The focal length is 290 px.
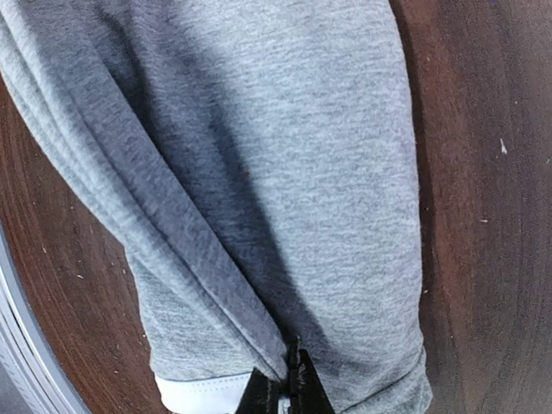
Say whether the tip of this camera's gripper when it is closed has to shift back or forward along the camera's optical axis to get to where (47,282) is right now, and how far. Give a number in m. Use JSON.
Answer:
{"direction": "forward", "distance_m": 0.046}

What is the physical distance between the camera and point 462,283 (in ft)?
0.305

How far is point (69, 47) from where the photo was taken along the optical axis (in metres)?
0.065

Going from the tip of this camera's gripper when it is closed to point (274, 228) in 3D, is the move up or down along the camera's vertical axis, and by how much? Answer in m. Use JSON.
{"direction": "up", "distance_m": 0.048}

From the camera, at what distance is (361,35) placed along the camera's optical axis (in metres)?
0.070

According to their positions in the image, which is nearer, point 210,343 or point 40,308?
point 210,343

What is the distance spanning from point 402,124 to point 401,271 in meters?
0.041

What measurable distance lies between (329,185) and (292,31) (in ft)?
0.147

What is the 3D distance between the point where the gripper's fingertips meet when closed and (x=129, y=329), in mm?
88

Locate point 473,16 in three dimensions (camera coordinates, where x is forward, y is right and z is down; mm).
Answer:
(74, 70, -68)

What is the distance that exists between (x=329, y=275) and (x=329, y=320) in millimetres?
15

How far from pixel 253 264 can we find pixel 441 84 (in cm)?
8.6

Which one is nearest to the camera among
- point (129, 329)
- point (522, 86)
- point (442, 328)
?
point (522, 86)

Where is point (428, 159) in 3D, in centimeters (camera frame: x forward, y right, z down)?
(8.8, 4.9, -1.5)

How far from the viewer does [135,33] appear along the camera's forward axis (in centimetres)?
8.1

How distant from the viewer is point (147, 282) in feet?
0.299

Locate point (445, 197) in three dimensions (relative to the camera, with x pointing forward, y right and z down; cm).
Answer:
(8.9, 5.6, -0.3)

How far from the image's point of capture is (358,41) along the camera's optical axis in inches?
2.76

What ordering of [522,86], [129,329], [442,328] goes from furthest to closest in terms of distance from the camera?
[129,329], [442,328], [522,86]

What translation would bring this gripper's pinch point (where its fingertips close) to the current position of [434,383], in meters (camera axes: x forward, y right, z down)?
(0.011, 0.068, 0.026)

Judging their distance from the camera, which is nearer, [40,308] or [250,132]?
[250,132]

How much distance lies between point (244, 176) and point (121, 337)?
119mm

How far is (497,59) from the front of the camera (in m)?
0.076

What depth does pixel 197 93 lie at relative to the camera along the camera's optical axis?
0.084 meters

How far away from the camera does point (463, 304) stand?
0.309 ft

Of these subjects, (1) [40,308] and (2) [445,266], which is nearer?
(2) [445,266]

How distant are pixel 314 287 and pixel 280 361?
0.080 ft
